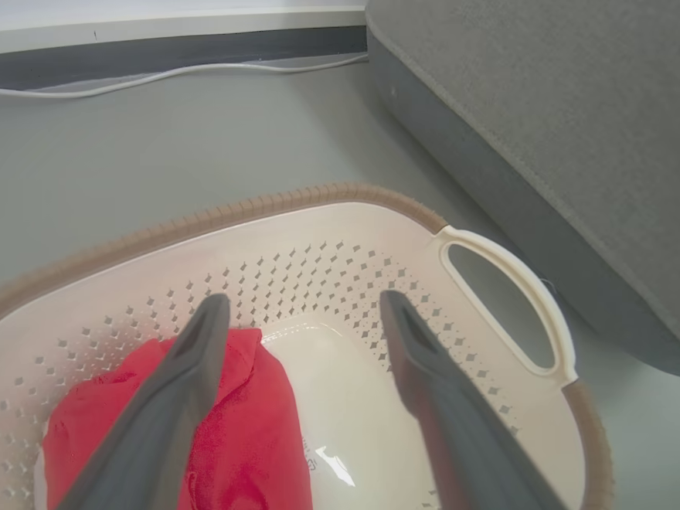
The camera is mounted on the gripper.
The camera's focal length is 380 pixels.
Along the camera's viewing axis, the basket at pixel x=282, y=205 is two hundred fifty millimetres out.
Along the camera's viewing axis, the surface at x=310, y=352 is three hundred thirty-two millimetres out.
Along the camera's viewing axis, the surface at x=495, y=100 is three hundred sixty-five millimetres out.
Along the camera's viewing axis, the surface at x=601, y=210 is three hundred twenty-three millimetres out.
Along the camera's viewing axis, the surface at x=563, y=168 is three hundred thirty-six millimetres out.
